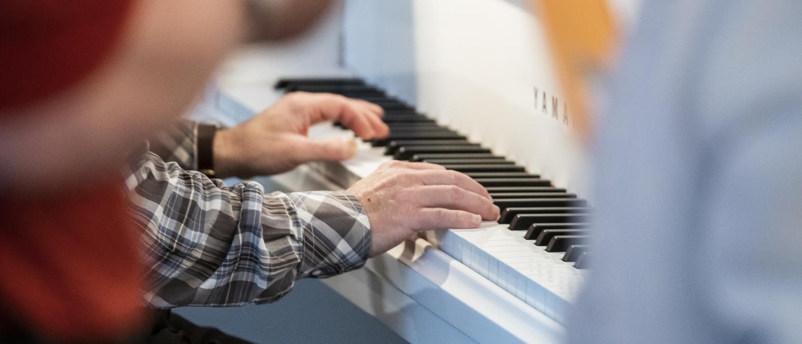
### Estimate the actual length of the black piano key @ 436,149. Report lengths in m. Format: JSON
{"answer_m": 0.10}

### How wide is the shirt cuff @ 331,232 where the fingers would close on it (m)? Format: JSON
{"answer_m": 0.08}

